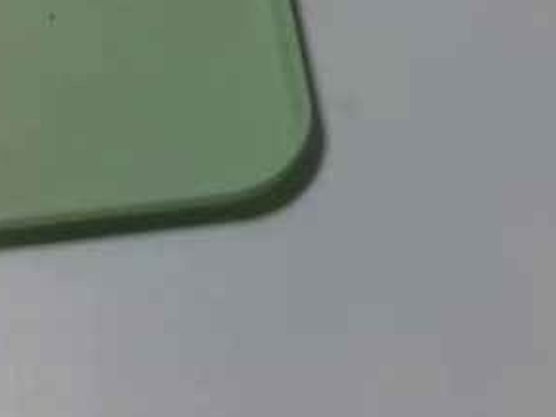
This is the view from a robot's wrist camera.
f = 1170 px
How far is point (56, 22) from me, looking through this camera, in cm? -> 41.3 centimetres
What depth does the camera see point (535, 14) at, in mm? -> 430 millimetres
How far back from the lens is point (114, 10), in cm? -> 41.6 centimetres
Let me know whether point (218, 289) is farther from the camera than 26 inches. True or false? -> false
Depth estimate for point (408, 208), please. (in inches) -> 15.4 inches
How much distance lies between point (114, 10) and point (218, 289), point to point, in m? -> 0.112 metres
